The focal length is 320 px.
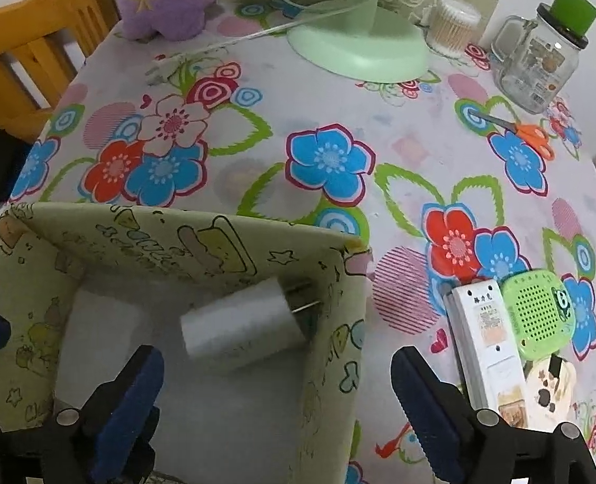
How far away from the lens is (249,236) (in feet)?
0.438

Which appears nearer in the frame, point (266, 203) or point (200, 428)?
point (200, 428)

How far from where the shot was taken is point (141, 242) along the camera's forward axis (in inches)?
5.71

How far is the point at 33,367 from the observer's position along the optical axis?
14.4 cm

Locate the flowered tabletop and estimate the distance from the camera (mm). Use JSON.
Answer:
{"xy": [321, 82], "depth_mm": 304}

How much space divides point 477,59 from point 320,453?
497 mm

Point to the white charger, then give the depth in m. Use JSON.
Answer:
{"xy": [242, 328], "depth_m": 0.155}

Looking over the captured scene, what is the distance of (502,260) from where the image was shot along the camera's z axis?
240 millimetres

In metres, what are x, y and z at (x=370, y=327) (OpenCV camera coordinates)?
(0.050, 0.058, 0.214)

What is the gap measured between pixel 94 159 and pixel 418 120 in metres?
0.315

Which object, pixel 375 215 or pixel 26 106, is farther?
pixel 26 106

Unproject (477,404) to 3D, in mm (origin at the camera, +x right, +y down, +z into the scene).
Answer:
(126, 108, 177)

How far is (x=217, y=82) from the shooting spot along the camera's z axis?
0.980 feet

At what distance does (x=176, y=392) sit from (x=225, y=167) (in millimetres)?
176

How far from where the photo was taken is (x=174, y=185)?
0.812 feet

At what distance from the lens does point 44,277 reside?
15.9 cm

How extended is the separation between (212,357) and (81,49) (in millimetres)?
538

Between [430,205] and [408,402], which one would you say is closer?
[408,402]

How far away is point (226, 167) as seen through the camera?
257 mm
